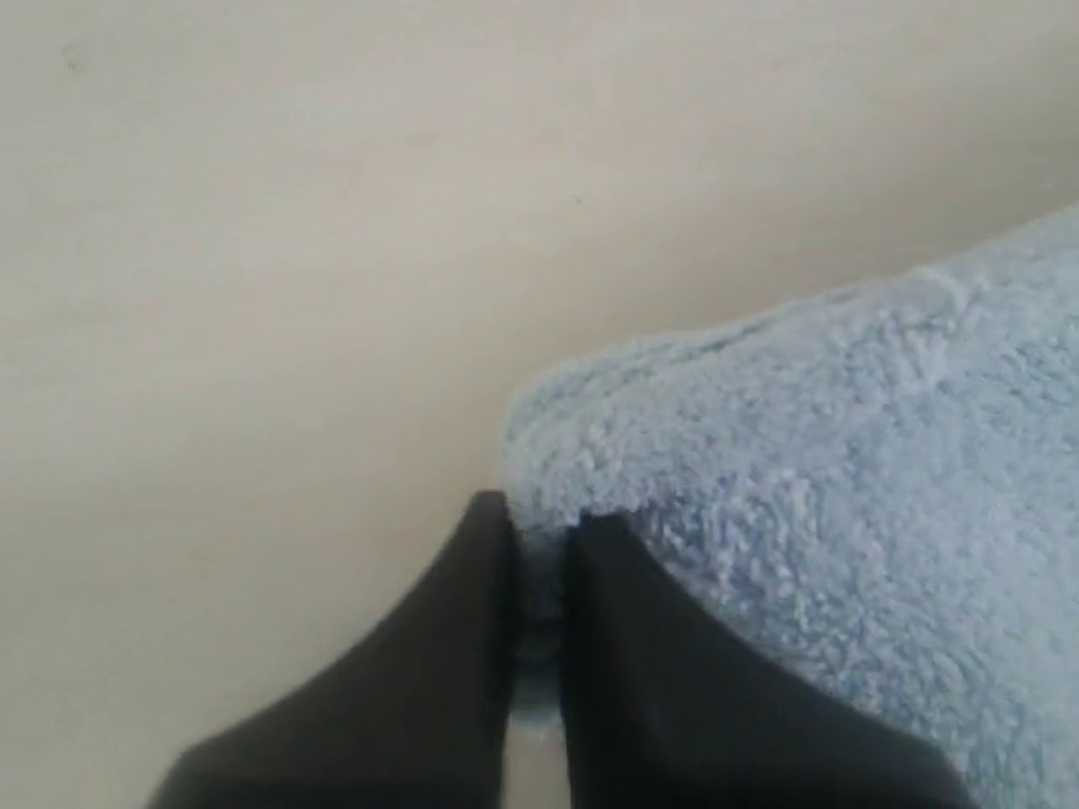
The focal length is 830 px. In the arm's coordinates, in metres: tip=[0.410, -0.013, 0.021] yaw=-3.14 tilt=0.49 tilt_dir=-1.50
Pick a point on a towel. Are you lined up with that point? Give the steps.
Towel: at (845, 464)
Spot straight below the gripper: (552, 559)
Offset right in the image ≈ 0.049 m
Offset up in the image ≈ 0.018 m
Image right, in the arm's axes = (cos(yaw), sin(yaw)) = (cos(-3.14), sin(-3.14)) = (-1.000, -0.002)
Image up, in the arm's axes = (-sin(yaw), cos(yaw)) = (0.002, -1.000)
Move = offset right × image right + offset up × image up = 0.049 × (-1.000, -0.002) + 0.018 × (0.002, -1.000) = (-0.049, -0.018) m
Goal = tip + move = (0.410, -0.013) + (-0.049, -0.018) = (0.361, -0.031) m
Distance to move = √((-0.049)² + (-0.018)²) = 0.052 m
Lined up (within 0.02 m)? 0.052 ≥ 0.02, so no
